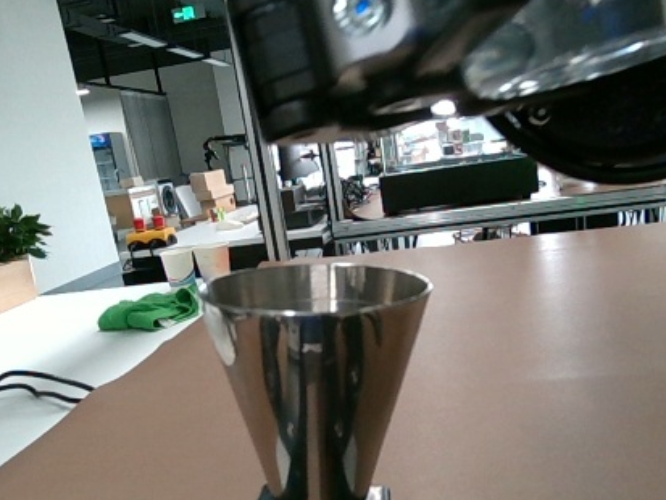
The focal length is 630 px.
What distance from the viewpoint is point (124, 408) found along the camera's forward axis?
65.8 centimetres

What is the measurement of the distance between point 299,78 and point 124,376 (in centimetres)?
68.7

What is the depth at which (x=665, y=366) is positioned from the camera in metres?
0.549

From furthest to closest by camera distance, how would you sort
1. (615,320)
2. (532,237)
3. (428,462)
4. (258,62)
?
1. (532,237)
2. (615,320)
3. (428,462)
4. (258,62)

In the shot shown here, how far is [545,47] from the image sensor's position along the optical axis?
139 mm

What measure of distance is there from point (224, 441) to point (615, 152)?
43.7 centimetres

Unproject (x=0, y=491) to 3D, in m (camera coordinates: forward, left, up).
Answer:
(0.511, 0.275, -0.200)

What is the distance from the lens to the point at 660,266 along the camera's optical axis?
2.933ft

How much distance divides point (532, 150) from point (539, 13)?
82 millimetres

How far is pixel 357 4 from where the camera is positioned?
145 mm

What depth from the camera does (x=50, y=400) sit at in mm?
740

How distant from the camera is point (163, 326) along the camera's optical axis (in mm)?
1024

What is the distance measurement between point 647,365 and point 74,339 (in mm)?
854

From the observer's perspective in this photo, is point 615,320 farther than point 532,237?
No

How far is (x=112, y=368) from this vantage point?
83.8 cm

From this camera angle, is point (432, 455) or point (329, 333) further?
point (432, 455)

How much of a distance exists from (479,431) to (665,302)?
15.17 inches

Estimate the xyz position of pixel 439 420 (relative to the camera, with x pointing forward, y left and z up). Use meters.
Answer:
(0.517, -0.090, -0.145)

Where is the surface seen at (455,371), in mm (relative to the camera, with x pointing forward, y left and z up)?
(619, -124, -124)

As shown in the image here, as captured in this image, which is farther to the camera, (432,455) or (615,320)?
(615,320)

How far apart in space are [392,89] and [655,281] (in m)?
0.798

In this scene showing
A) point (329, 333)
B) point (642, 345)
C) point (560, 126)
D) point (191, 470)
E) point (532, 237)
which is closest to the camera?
point (329, 333)

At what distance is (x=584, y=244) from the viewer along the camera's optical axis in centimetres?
112.5
